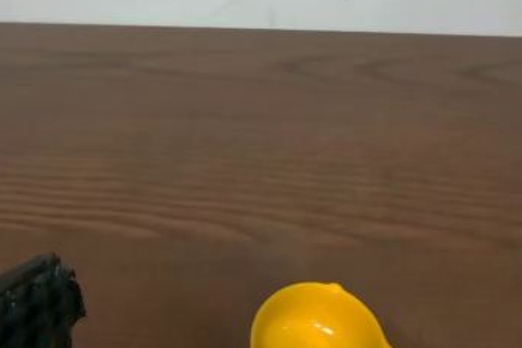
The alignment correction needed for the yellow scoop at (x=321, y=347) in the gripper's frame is 1 cm right and 14 cm down.
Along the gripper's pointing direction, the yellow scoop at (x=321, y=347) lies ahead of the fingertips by 10 cm.
